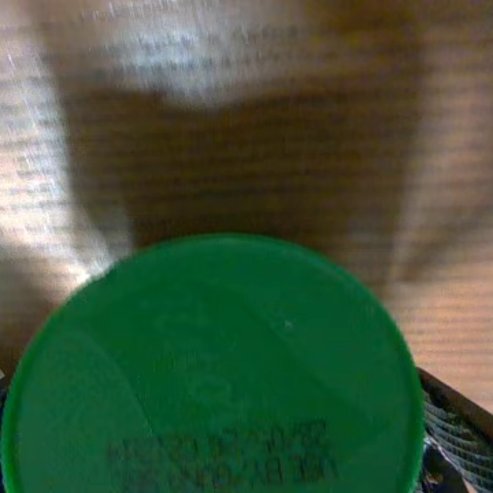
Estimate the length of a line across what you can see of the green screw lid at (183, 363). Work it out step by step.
Actual size ≈ 6.3 cm
Endpoints: (21, 363), (412, 363)
Apparent size = 412 - 21 = 391 px
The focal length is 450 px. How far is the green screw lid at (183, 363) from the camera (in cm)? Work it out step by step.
Distance = focal length × actual size / apparent size = 450 × 6.3 / 391 = 7.3 cm
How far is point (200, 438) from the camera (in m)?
0.07
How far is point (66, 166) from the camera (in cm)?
8.8
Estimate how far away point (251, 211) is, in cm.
9.3
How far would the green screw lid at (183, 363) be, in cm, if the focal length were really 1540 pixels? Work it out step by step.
Distance = focal length × actual size / apparent size = 1540 × 6.3 / 391 = 24.8 cm
